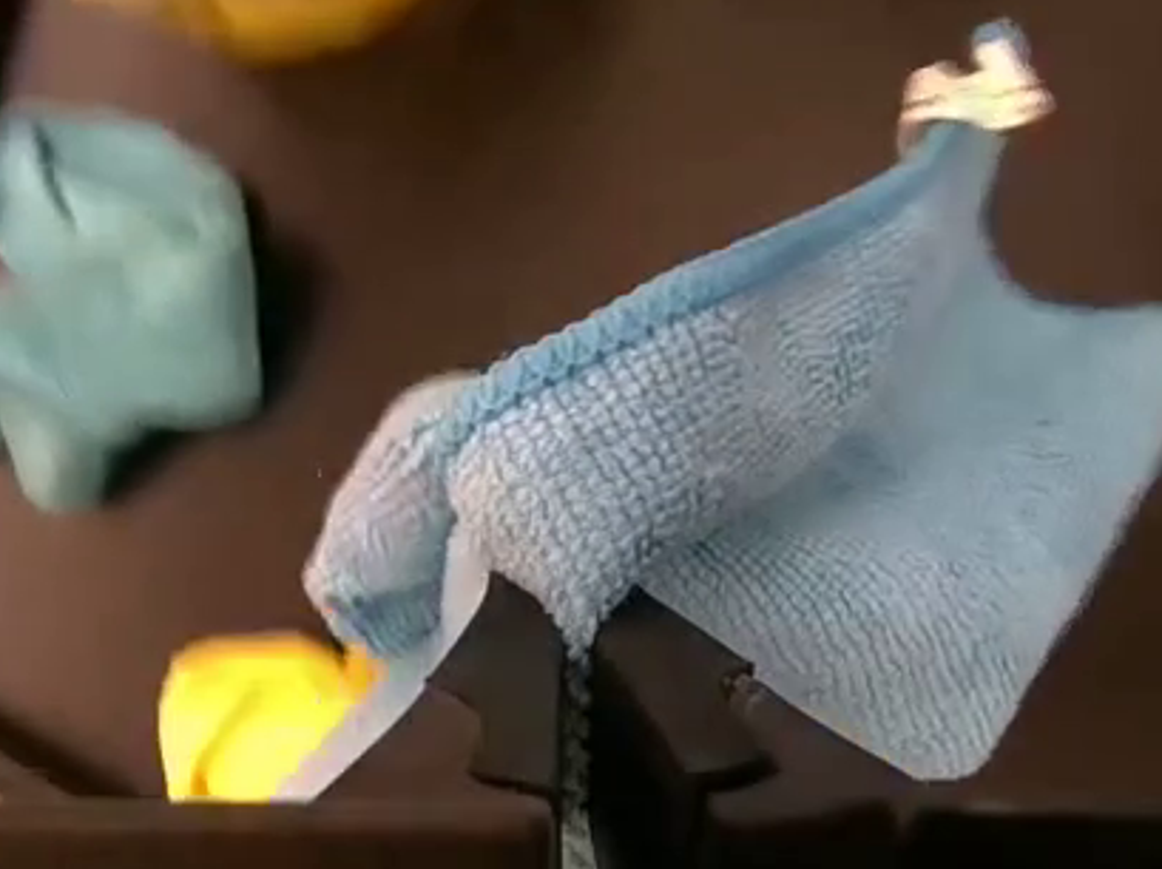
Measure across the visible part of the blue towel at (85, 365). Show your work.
Real span ≈ 16.2 cm
Opposite edges: (85, 115), (85, 506)
Apparent span = 506 - 115 = 391 px
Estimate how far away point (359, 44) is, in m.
0.341
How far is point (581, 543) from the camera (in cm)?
9.6
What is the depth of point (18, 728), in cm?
39.0
